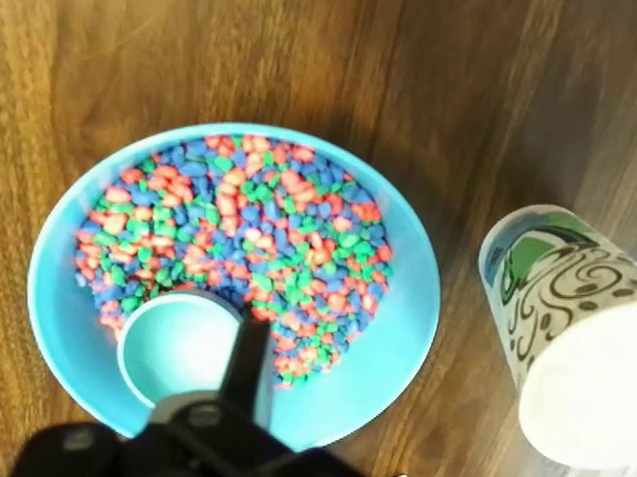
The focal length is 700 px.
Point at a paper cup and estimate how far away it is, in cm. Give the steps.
Position in the image: (578, 300)
Edges: (521, 425), (635, 263)
Apparent size = √((635 − 521)² + (425 − 263)²) = 198 px
True size ≈ 8.4 cm
Distance = focal length × true size ÷ apparent size = 700 × 8.4 ÷ 198 = 29.7 cm
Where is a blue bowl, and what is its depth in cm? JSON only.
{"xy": [319, 409], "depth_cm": 35.7}
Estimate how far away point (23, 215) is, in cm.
33.9
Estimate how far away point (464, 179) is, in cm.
35.2
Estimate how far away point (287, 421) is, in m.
0.359
